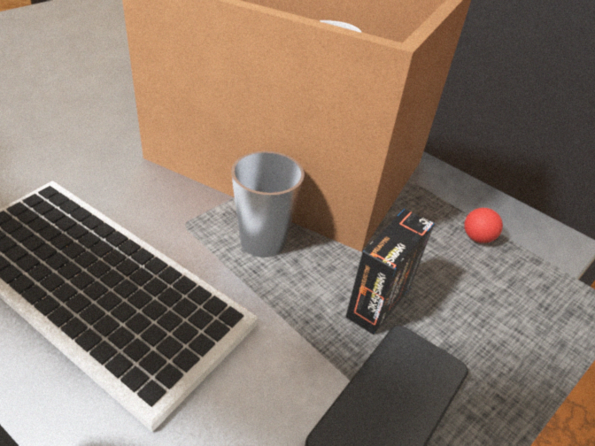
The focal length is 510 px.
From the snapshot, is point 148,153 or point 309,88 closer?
point 309,88

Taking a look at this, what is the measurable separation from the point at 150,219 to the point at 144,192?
0.157ft

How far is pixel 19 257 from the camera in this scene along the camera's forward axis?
47.1 centimetres

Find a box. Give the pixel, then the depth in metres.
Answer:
[388, 270], 0.414 metres

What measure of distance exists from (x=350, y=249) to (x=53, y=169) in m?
0.37

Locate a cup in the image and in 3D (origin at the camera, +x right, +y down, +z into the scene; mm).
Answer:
(266, 209), at (-29, -13, 471)

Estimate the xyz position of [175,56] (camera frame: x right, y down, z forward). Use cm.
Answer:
(-12.5, -17.1, 51.3)

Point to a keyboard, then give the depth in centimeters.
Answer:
(104, 298), 44.6 centimeters

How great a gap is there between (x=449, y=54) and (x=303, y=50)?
197 millimetres

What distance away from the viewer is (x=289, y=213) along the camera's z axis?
1.617ft

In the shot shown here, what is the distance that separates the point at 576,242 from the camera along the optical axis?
591mm

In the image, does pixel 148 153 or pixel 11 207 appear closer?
pixel 11 207

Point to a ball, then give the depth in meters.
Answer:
(483, 225), 0.550 meters

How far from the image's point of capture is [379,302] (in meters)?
0.44

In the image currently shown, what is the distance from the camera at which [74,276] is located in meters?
0.47

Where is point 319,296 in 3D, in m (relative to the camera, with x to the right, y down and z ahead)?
(0.021, 0.072, 0.495)

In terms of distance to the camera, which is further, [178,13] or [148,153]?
[148,153]

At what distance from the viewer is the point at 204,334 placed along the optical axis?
43.3 cm

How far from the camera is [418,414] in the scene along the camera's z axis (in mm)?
406

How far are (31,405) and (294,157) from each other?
32.1cm

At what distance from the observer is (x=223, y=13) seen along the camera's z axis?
1.503 ft
